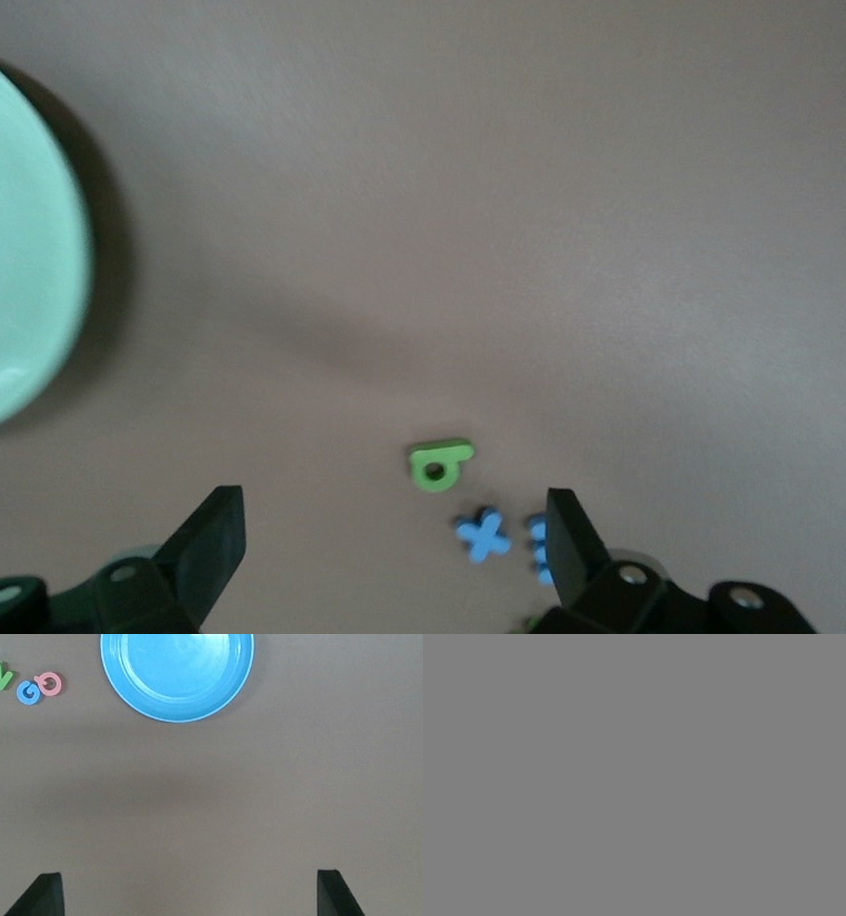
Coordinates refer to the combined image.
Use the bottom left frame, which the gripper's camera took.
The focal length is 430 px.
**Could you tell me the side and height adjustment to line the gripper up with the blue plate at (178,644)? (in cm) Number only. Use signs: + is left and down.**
(4.0, -11.5)

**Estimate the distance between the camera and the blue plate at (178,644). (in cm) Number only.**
57.2

